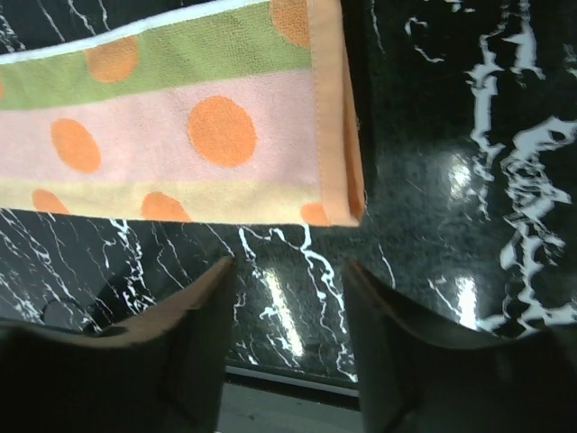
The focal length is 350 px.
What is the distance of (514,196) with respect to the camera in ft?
0.57

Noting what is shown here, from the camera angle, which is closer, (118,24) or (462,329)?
(462,329)

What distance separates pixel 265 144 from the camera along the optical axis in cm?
20.3

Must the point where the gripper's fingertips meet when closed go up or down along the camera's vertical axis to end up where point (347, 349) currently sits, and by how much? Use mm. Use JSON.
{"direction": "down", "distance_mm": 86}

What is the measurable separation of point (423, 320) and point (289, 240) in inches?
6.58

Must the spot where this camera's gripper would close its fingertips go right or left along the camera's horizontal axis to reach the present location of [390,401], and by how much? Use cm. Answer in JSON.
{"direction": "right", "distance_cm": 2.2}

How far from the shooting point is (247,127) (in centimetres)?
20.3

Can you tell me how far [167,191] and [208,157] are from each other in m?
0.05

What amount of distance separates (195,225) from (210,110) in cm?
10.0

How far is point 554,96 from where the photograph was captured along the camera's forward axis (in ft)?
0.48

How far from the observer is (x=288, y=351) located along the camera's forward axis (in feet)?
1.05

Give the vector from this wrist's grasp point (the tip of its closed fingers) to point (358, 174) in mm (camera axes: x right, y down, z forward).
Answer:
(37, -44, 40)

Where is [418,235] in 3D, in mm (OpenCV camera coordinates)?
(74, 9, 207)

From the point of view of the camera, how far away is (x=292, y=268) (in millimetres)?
261

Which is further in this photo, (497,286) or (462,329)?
(497,286)

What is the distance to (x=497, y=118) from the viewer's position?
16.0cm

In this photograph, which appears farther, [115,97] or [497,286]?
[115,97]

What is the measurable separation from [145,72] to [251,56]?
73 millimetres

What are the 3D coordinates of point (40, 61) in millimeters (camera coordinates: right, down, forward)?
(-170, -107, 236)

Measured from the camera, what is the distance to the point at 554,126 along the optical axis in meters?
0.15

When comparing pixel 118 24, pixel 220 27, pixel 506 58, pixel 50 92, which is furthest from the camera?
pixel 50 92

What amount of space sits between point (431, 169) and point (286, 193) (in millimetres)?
81

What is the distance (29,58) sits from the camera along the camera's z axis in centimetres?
23.9

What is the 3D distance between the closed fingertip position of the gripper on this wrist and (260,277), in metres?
0.13

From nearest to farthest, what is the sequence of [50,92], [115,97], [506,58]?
[506,58]
[115,97]
[50,92]

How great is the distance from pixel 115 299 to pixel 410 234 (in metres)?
0.33

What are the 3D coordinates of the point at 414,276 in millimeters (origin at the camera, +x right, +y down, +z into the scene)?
(78, 36, 224)
